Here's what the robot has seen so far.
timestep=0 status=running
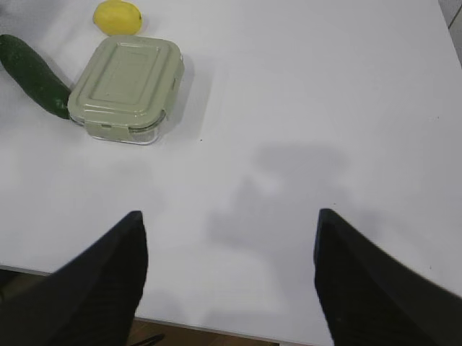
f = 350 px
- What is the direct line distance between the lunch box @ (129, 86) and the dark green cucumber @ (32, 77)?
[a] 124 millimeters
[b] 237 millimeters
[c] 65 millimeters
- a
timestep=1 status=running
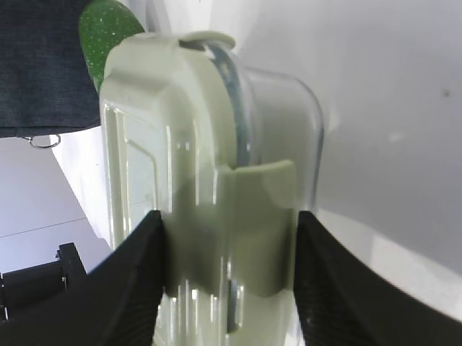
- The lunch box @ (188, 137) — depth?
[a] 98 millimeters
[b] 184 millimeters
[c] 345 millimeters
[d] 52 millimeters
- a
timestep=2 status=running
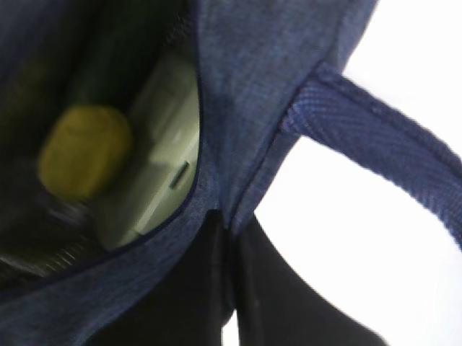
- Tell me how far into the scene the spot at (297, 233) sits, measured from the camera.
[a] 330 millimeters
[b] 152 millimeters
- a
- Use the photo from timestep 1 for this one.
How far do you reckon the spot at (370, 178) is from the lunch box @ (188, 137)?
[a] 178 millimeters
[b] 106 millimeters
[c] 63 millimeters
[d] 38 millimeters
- c
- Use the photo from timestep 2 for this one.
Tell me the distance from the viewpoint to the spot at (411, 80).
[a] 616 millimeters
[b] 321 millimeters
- b
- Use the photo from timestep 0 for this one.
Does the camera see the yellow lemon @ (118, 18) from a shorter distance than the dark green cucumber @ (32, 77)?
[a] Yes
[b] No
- b
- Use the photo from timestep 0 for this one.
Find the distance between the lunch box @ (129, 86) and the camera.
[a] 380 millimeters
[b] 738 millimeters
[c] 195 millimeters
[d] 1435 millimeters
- a
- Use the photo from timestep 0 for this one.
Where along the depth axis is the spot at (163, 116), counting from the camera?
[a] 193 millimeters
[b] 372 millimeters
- b
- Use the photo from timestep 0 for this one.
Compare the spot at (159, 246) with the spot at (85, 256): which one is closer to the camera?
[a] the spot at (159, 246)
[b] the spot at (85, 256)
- b
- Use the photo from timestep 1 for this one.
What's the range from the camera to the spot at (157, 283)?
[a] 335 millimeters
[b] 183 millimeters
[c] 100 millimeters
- c
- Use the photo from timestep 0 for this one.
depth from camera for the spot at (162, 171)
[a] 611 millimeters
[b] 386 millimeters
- b
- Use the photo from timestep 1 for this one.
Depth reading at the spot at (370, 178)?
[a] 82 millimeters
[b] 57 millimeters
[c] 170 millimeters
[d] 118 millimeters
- d
